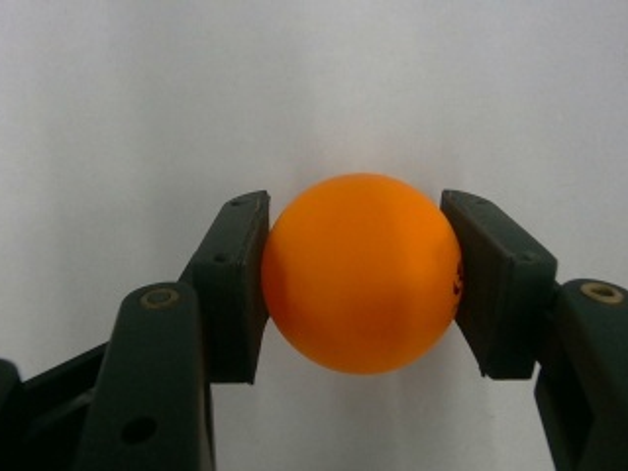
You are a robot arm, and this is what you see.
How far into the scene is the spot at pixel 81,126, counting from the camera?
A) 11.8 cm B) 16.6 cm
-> A
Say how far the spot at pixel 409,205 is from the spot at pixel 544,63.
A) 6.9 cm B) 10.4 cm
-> A
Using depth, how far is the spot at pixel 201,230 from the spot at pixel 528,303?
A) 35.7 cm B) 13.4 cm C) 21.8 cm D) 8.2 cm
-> D
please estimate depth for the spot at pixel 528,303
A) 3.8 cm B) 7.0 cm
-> B
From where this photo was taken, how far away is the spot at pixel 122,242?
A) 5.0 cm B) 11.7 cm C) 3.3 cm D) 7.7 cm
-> B
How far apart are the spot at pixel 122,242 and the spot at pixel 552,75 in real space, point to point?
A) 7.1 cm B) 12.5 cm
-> B
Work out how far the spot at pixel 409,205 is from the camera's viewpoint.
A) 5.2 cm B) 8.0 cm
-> B
